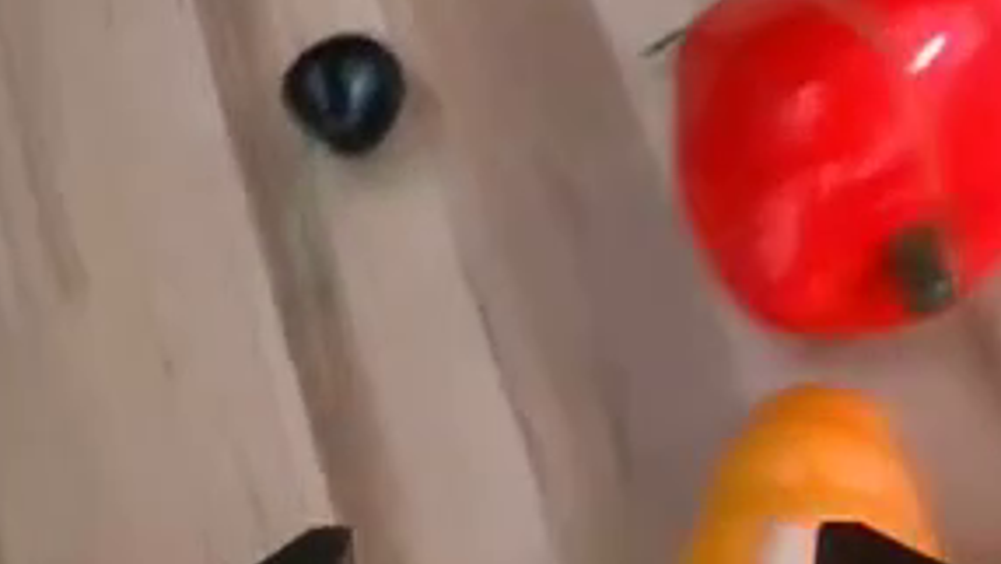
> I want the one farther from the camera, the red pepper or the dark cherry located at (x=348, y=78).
dark cherry
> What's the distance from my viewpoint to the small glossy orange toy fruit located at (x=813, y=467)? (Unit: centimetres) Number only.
17.6
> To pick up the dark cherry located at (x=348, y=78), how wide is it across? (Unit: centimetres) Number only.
2.3
